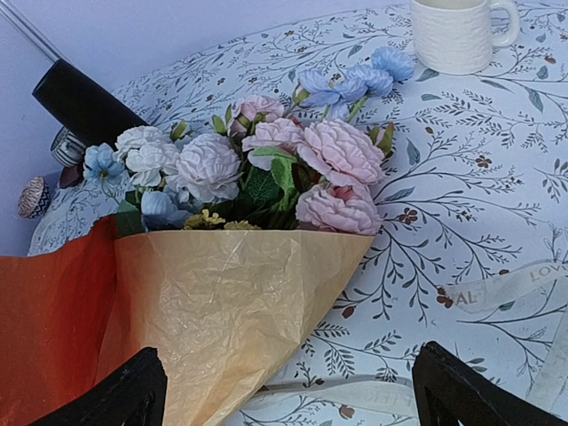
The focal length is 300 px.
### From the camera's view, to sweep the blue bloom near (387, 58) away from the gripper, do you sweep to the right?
Yes

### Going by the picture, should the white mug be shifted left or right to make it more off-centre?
Right

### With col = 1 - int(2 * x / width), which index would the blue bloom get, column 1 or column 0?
Column 0

